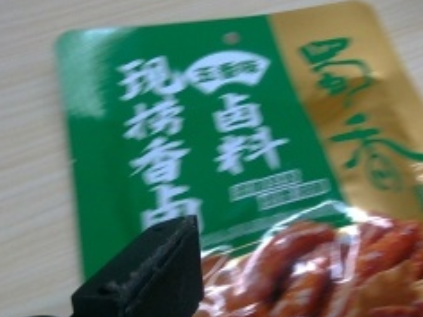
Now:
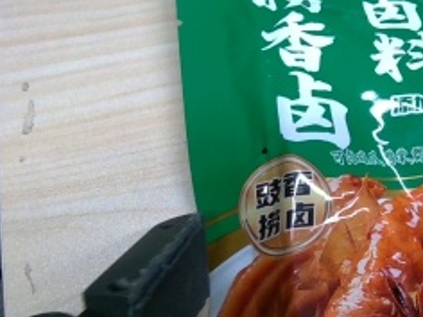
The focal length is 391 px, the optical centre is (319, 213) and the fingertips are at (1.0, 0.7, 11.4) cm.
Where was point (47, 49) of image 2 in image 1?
out of view
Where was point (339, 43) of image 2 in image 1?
[194, 152]
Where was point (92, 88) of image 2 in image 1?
[5, 216]
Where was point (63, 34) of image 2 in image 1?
out of view
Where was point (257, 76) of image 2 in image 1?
[128, 194]
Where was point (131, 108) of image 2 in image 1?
[39, 226]
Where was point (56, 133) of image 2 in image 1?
out of view
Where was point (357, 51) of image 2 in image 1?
[207, 155]
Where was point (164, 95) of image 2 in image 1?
[65, 212]
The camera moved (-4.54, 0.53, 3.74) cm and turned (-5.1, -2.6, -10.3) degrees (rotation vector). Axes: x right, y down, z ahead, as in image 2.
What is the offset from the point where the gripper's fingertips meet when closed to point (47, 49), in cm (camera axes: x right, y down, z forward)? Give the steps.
In image 1: out of view, so can't triangulate
Estimated depth: about 13.4 cm
Right of the camera = (x - centre x) * depth / focal length = (47 - 319) * 13.4 / 391 = -9.3 cm
Down from the camera = (y - centre y) * depth / focal length = (49 - 213) * 13.4 / 391 = -5.6 cm
From the fingertips = (right, down, depth) - fingertips = (-9.3, -5.6, 13.4) - (1.0, 0.7, 11.4) = (-10.3, -6.3, 2.0) cm
Is that point where the fingertips would close? no
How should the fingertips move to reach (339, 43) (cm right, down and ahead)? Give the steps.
In image 1: (194, 152)
Lens distortion: small
Without the rotation = (194, 152) rotated by (5.1, 2.6, 10.3) degrees = (227, 97)
Parallax in x = 227 - 339 = -112 px
Pixels from centre = 227 - 319 = -92 px
Depth = (focal length * move right - pixels from centre * move ahead) / parallax = (391 * (-4.54) - (-92) * 3.74) / (-112) = (-1775.14 - (-344.08)) / (-112) = -1431.06 / (-112) = 12.8 cm
Right of the camera = (x - centre x) * depth / focal length = (339 - 319) * 12.8 / 391 = 0.7 cm
Down from the camera = (y - centre y) * depth / focal length = (43 - 213) * 12.8 / 391 = -5.6 cm
From the fingertips = (right, down, depth) - fingertips = (0.7, -5.6, 12.8) - (1.0, 0.7, 11.4) = (-0.3, -6.3, 1.4) cm
Is that point where the fingertips would close? no
